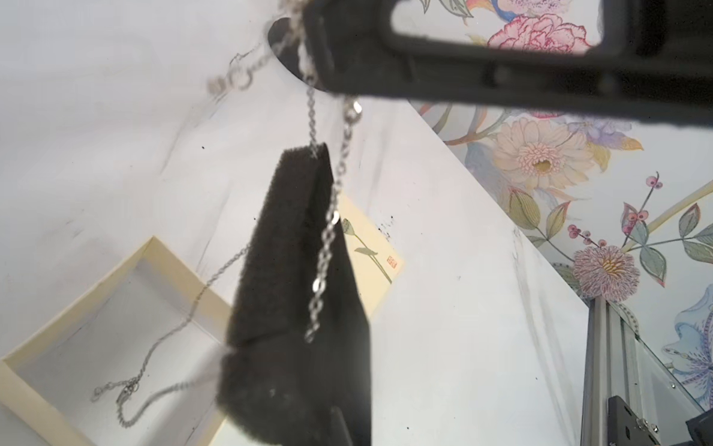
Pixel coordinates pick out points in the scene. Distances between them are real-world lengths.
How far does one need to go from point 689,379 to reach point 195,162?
749 millimetres

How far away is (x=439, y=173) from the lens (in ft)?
1.81

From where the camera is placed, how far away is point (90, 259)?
20.7 cm

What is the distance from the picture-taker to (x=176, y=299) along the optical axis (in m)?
0.23

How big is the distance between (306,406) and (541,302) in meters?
0.52

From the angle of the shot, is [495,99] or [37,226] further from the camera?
[37,226]

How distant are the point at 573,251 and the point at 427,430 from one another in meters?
0.48

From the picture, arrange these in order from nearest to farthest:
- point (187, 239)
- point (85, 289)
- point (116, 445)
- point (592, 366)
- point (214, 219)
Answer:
point (116, 445) → point (85, 289) → point (187, 239) → point (214, 219) → point (592, 366)

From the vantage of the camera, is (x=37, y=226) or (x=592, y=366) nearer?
(x=37, y=226)

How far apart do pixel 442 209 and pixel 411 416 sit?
257 millimetres

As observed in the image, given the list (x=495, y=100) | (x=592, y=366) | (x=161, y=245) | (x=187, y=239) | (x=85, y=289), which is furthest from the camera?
(x=592, y=366)

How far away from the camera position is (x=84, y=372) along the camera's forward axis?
0.592 ft

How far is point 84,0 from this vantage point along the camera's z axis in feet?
1.02

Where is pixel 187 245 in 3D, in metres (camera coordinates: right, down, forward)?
(-0.109, 0.013, 0.251)

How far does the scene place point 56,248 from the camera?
19.9cm

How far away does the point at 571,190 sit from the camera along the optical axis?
25.25 inches

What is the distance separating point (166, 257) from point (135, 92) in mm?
143

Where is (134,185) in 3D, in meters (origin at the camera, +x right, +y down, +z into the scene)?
(-0.145, -0.023, 0.249)

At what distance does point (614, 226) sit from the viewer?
2.077 ft

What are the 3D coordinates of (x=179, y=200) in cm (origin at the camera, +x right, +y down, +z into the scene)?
(-12.2, -1.4, 26.5)

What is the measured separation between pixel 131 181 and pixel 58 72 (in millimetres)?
95

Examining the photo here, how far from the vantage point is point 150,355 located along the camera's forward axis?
0.20 m
